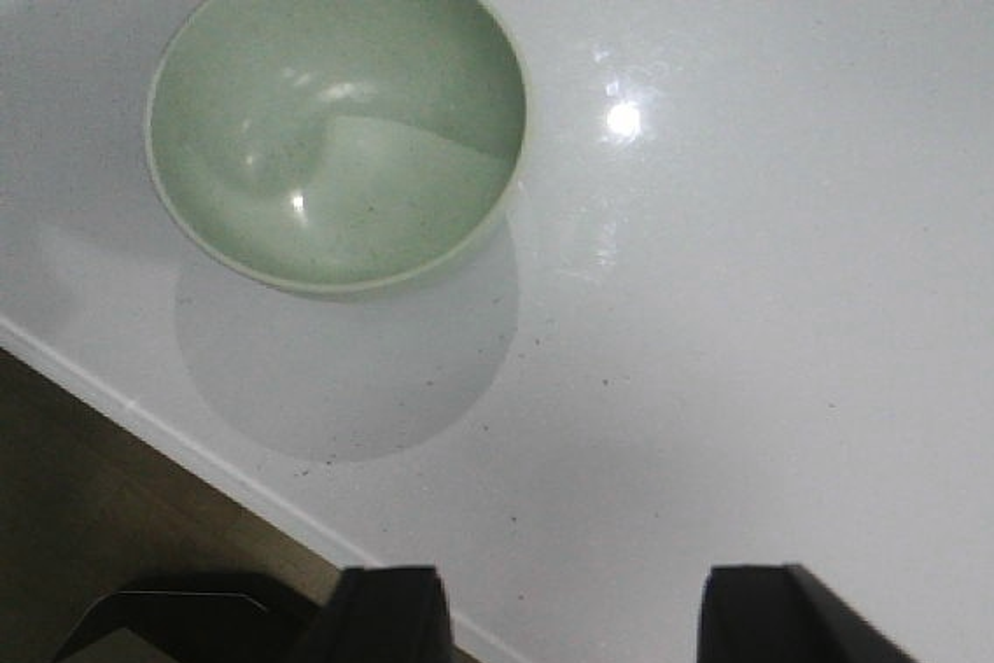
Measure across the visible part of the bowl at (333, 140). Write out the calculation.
Actual size ≈ 12.6 cm
Edges: (147, 146), (520, 146)
Size in pixels = 520 − 147 = 373 px
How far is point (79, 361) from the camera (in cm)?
34.0
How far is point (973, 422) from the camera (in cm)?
33.9
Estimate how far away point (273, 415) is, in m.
0.335
